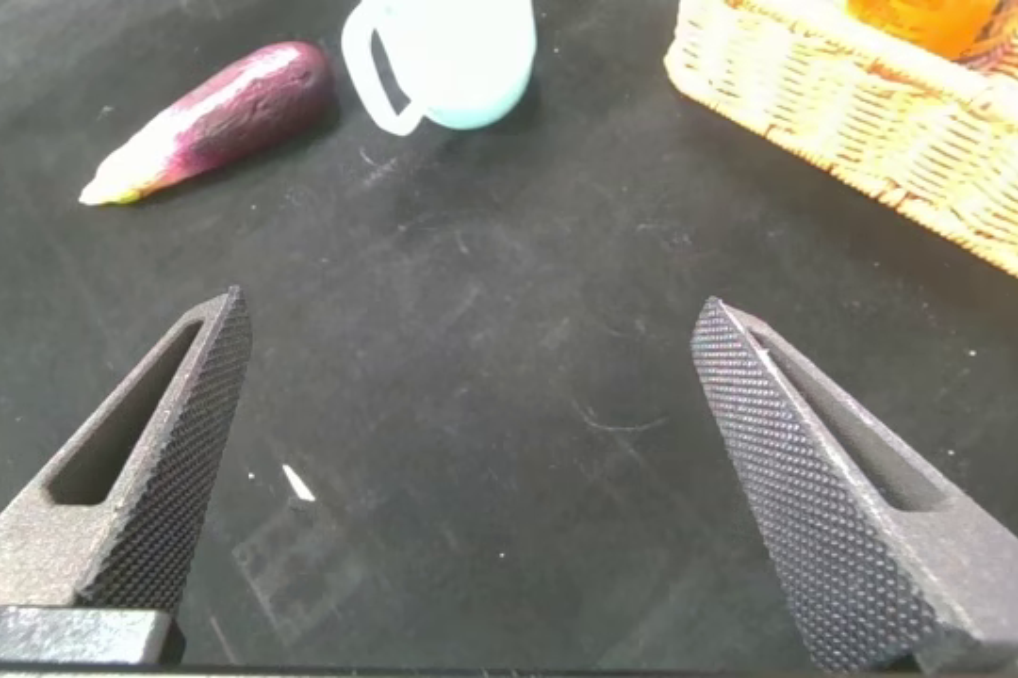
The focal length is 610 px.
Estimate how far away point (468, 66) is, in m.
0.287
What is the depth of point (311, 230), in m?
0.327
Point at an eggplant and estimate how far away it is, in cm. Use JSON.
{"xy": [264, 100], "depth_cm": 33.1}
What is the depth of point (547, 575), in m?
0.234
